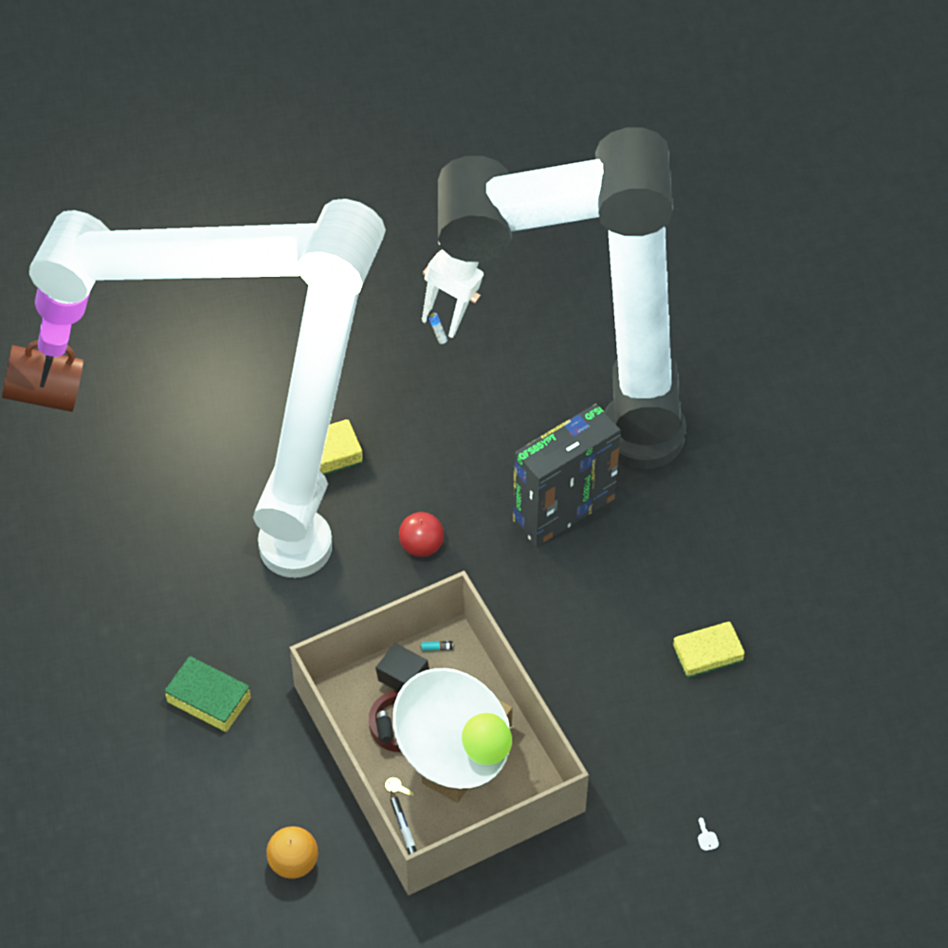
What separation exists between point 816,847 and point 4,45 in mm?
2182

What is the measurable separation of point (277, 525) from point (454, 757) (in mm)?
474

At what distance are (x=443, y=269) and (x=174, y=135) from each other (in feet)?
3.154

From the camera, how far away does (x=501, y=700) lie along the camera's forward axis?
370.7 cm

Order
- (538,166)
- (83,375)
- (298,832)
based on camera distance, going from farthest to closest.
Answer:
(538,166), (83,375), (298,832)

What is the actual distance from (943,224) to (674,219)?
48.3 cm

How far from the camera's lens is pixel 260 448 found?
3.981 m

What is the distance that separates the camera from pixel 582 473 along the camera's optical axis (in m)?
3.787

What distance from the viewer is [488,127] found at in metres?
4.392

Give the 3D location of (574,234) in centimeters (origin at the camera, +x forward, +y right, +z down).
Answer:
(424.6, 18.1, -42.8)

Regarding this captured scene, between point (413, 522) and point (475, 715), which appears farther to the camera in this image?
point (413, 522)

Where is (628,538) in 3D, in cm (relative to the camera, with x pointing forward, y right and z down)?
(388.0, 25.2, 10.6)

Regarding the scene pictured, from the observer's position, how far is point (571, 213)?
3.476 metres

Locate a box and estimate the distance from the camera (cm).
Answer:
[565, 474], 375.2 cm

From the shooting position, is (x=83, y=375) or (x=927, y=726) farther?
(x=83, y=375)

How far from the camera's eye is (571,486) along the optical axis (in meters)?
3.795

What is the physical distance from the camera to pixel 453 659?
3748mm

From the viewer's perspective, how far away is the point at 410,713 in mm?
3566

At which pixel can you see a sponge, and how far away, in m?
[708, 649], 3.731 m
